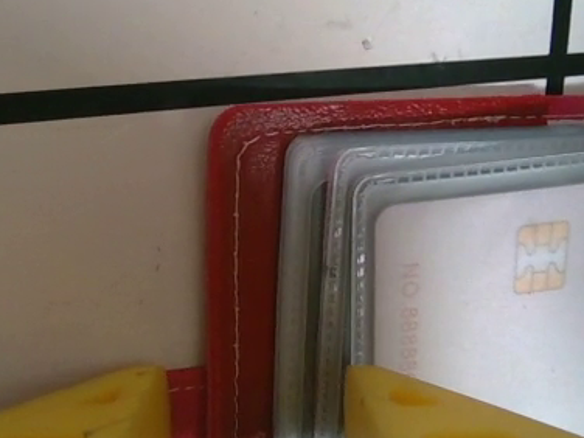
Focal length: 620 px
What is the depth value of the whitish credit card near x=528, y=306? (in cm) It's about 9.9 centimeters away.
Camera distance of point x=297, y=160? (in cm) About 8.6 centimeters from the camera.
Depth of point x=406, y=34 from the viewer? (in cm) Point x=406, y=34 sits about 9.2 centimeters away.
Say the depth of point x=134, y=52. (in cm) That's 7.8 centimeters.
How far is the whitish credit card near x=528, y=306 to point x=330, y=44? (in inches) Close to 2.0 inches.
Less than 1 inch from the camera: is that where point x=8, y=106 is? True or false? False.
